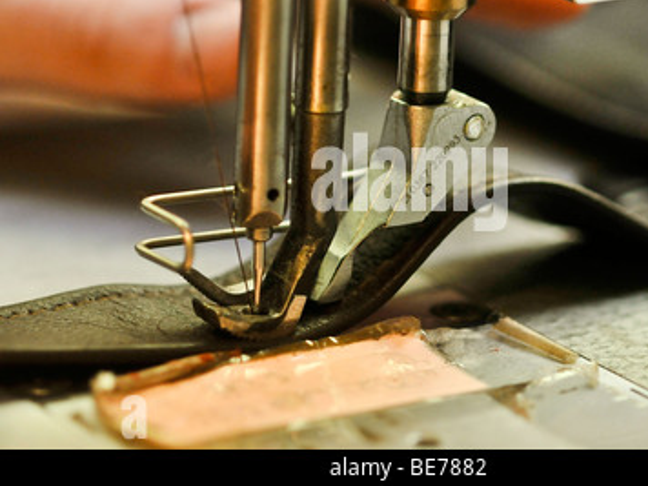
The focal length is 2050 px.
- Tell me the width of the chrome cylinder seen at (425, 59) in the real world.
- 0.7 centimeters
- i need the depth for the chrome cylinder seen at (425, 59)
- 27.6 centimeters
